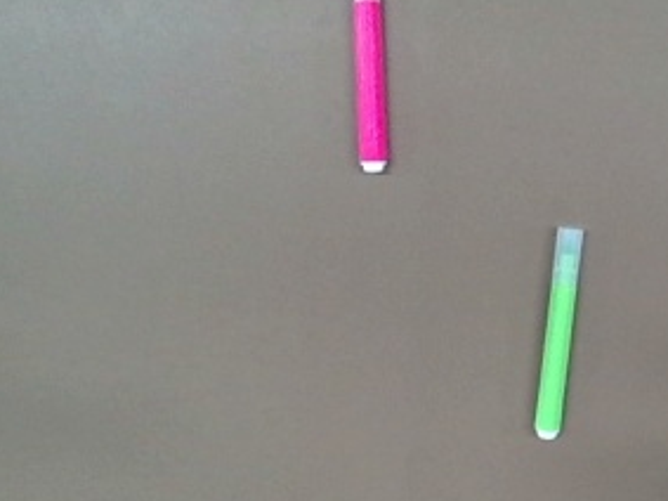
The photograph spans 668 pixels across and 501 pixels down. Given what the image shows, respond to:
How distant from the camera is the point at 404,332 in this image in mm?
569

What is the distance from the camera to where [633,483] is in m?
0.558

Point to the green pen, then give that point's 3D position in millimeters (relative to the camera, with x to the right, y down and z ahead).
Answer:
(558, 334), at (137, 51, 546)

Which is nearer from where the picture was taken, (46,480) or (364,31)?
(364,31)

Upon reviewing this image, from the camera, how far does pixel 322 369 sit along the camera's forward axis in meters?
0.582

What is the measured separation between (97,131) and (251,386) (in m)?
0.181

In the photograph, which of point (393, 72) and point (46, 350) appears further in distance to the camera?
point (46, 350)

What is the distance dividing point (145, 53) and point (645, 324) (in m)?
0.344

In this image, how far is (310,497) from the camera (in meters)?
0.596

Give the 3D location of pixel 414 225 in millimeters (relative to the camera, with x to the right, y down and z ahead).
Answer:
(50, -15, 559)

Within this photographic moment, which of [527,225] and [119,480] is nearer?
[527,225]

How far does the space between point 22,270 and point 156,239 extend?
3.47 inches

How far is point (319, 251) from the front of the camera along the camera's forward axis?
0.571 meters

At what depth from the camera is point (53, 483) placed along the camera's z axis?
2.046 feet

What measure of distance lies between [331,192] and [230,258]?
76mm

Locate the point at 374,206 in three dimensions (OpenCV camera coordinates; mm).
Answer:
(26, -26, 561)

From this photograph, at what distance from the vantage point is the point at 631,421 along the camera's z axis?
55.2 centimetres

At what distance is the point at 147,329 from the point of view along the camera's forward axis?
59.7 cm
